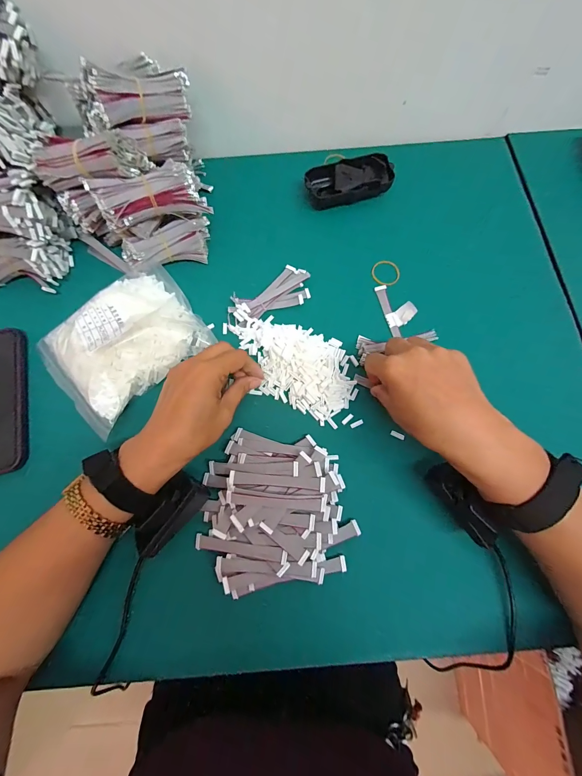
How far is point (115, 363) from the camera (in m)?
0.307
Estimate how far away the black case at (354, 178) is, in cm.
40.5
